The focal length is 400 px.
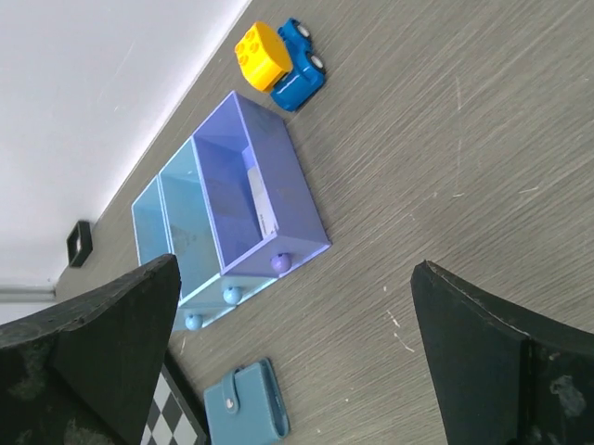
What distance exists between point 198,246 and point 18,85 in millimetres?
331

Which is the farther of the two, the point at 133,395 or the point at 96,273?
the point at 96,273

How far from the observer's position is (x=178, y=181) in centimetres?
48.2

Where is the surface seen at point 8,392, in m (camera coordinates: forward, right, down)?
(0.064, -0.046, 0.027)

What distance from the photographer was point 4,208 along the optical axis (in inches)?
26.82

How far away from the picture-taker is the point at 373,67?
37.0 centimetres

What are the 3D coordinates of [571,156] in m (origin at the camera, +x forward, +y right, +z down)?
(0.253, 0.177, -0.043)

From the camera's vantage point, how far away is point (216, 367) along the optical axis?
0.469m

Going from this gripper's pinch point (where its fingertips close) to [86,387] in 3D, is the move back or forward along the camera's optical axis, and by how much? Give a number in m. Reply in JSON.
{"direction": "back", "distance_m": 0.063}

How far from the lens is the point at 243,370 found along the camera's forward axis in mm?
412

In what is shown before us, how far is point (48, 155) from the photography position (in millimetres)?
624

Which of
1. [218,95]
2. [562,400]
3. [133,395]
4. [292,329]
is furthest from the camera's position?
[218,95]

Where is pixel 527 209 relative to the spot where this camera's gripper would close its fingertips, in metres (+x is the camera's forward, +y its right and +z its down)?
(0.118, 0.157, -0.026)

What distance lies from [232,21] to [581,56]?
417mm

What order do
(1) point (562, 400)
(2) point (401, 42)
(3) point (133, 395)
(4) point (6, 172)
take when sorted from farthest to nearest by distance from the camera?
(4) point (6, 172), (2) point (401, 42), (3) point (133, 395), (1) point (562, 400)

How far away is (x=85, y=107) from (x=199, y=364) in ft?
1.302

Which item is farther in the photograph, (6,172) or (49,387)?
(6,172)

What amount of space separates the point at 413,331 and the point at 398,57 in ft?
0.773

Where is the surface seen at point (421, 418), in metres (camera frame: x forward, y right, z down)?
(0.297, 0.094, 0.147)

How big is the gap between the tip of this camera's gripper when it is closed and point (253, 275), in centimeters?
24.0

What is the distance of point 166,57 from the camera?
0.558 metres

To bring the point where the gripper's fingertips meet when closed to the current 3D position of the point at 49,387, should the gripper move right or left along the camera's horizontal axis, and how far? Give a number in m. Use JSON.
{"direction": "left", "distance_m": 0.045}

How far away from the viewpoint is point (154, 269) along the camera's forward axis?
12.8cm

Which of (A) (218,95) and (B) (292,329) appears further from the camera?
(A) (218,95)

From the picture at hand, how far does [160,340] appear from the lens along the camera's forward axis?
0.131 meters

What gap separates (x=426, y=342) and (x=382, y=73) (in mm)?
289

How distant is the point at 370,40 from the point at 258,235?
0.219 m
